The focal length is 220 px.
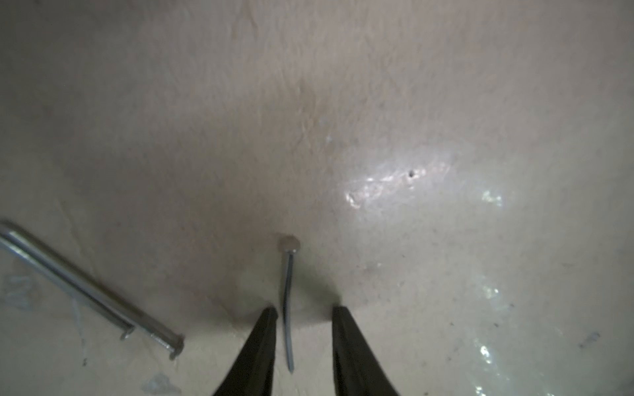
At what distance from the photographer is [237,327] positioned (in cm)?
9.3

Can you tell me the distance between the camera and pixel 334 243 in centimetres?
8.2

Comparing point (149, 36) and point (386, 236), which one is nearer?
point (149, 36)

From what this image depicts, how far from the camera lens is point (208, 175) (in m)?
0.068

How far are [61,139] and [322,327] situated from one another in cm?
10.8

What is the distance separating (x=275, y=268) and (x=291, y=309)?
21 millimetres

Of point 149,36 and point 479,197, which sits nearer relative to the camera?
point 149,36

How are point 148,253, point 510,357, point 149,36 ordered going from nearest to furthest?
point 149,36
point 148,253
point 510,357

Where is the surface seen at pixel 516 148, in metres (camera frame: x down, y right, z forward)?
(-0.014, 0.069, 0.074)

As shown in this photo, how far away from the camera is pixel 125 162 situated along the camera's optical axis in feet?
0.213

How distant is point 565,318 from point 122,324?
0.204m

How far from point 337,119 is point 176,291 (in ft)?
0.271

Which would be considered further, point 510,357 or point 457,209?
point 510,357

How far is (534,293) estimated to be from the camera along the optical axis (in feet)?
0.335

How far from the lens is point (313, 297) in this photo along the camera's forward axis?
0.091 metres

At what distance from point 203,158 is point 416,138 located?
6.6 centimetres

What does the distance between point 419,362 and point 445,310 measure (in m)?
0.035

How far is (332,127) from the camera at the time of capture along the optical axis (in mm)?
66

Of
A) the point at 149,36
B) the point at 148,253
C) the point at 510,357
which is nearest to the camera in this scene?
the point at 149,36

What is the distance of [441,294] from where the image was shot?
0.319 ft

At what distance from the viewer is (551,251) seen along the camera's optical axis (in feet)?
0.306

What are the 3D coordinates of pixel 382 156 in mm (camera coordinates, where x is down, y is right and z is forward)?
(-11, 23, 71)

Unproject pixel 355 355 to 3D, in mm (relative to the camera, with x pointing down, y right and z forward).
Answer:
(43, 13, 63)
